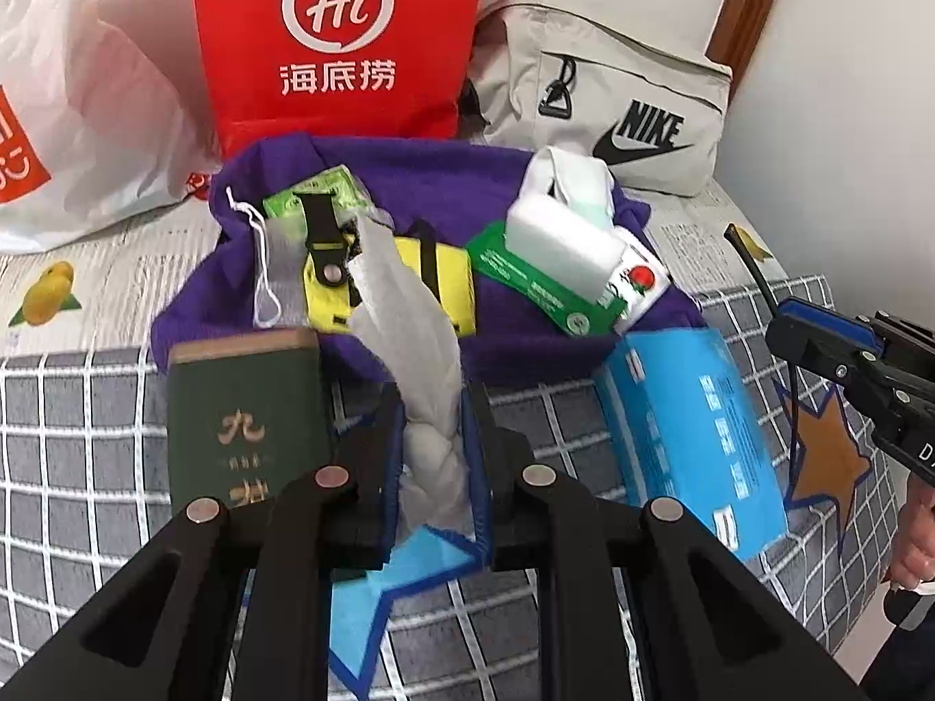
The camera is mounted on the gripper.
What's the overall length of the white tissue at pixel [547, 235]? Use cm.
=> Around 7.9 cm, longest side.
Would you say the blue tissue pack at pixel [676, 401] or the white tissue at pixel [547, 235] is farther from the camera?
=> It's the white tissue.
